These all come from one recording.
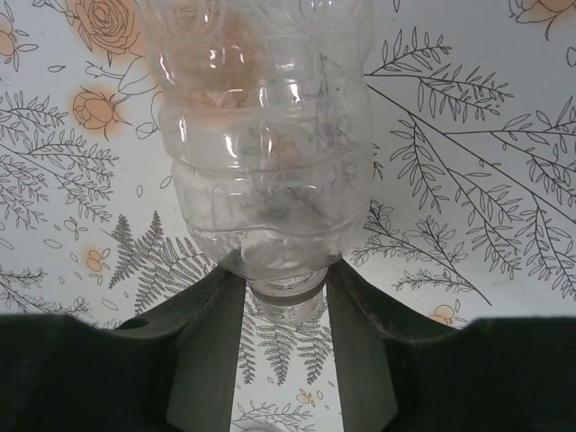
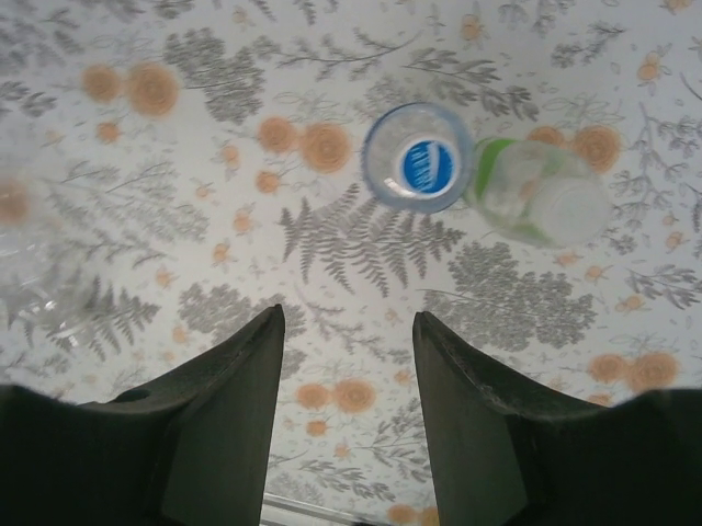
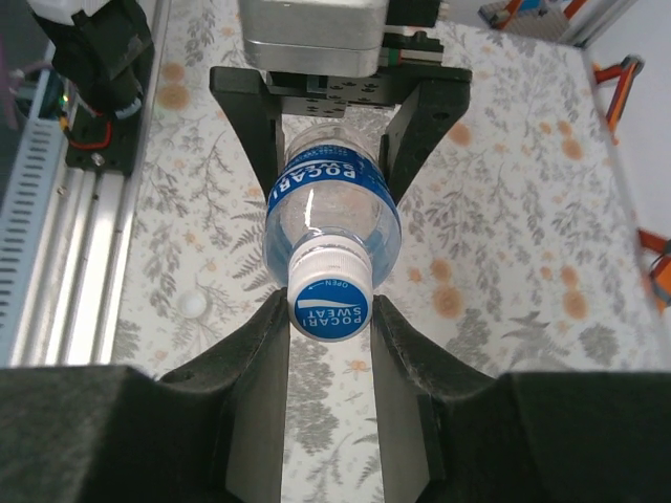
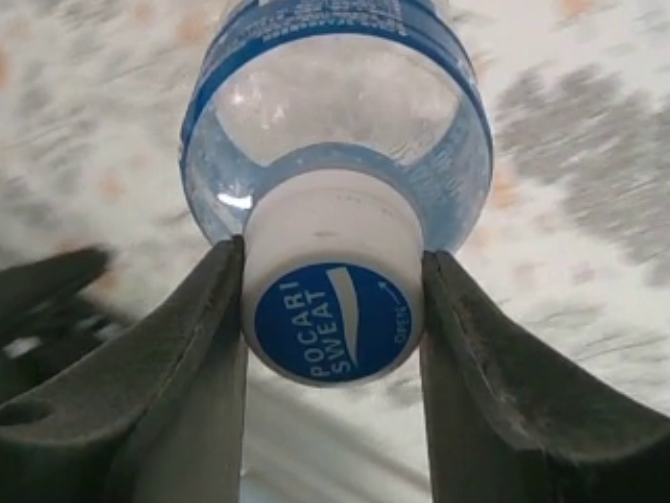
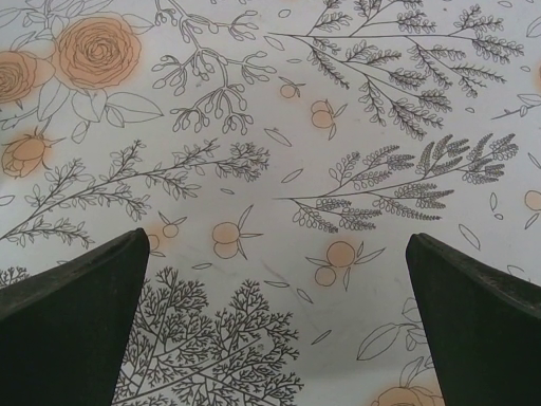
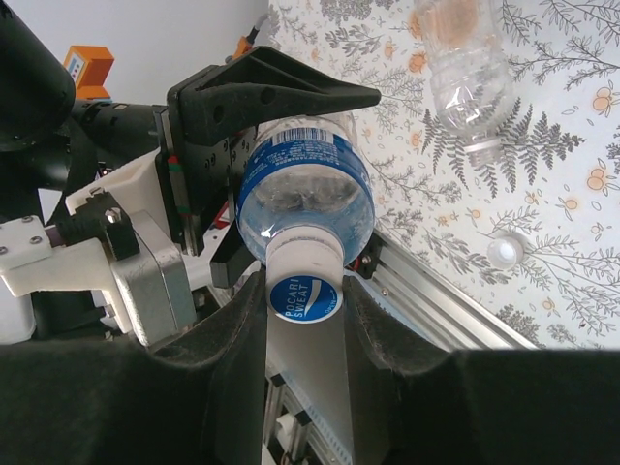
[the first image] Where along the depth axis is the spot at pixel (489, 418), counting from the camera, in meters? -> 0.034
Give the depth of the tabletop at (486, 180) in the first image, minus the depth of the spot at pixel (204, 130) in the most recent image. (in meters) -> -0.023
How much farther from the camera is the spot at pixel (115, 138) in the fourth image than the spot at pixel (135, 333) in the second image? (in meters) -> 0.136
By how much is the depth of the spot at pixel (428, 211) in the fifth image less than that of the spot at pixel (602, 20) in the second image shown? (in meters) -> 0.140
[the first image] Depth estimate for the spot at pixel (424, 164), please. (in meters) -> 0.138
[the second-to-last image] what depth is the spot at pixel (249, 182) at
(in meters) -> 0.177
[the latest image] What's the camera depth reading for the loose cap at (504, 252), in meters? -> 0.365
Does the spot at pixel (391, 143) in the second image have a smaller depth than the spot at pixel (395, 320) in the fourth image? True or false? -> False
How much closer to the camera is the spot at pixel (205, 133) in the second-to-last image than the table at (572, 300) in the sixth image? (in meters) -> 0.148
